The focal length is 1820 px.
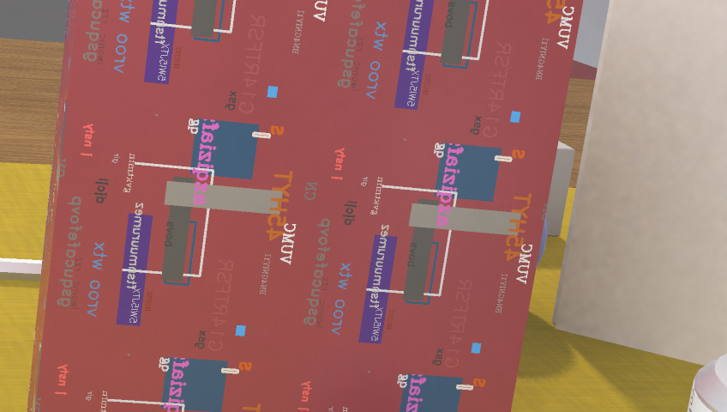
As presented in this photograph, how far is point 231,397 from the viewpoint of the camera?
23.77 inches

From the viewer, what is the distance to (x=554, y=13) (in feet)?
1.924

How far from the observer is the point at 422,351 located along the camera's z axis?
61.2cm

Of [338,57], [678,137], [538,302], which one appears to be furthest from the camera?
[538,302]

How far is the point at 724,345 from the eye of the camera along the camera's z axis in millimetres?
807

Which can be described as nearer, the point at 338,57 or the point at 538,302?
the point at 338,57

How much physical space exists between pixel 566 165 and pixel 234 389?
16.13 inches

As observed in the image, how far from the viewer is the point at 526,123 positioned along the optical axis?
1.953ft

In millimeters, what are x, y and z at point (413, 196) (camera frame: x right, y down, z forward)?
(16, -3, 595)

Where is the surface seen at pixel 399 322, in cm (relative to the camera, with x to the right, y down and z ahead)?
(1.2, 3.9, 60.7)

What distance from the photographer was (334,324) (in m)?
0.603

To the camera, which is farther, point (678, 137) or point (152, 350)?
point (678, 137)

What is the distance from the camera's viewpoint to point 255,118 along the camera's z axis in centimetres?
57.8

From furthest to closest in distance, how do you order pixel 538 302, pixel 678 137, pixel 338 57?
pixel 538 302
pixel 678 137
pixel 338 57

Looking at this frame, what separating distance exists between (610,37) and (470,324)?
228 millimetres

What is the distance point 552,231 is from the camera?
984 millimetres

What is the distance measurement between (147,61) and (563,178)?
447 millimetres

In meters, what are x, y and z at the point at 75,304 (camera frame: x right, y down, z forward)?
(-0.093, 0.032, 0.585)

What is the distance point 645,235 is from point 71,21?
322 mm

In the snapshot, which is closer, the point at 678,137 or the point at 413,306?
the point at 413,306

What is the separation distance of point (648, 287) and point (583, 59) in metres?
5.260

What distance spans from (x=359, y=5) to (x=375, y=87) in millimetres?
27

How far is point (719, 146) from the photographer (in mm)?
790
